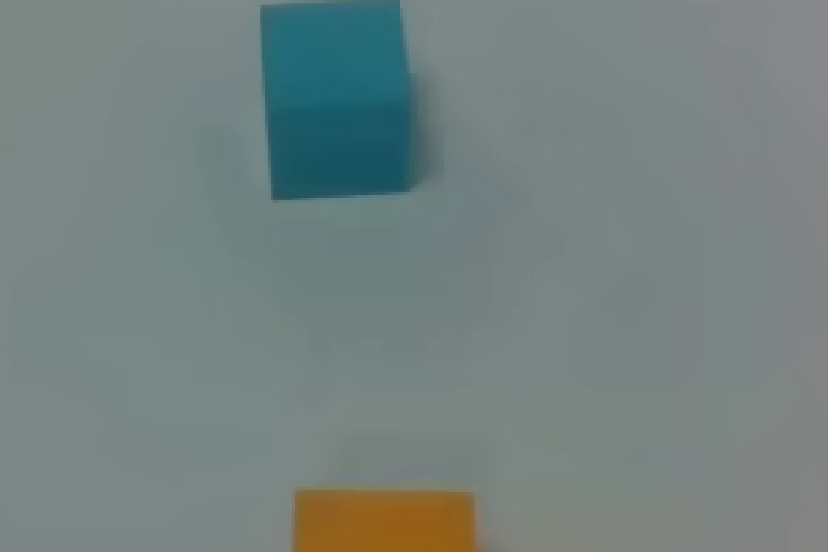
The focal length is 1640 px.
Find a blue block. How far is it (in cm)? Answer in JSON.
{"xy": [336, 79], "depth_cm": 44.8}
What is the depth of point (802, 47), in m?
0.50
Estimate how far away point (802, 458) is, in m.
0.41
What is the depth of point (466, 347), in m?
0.43
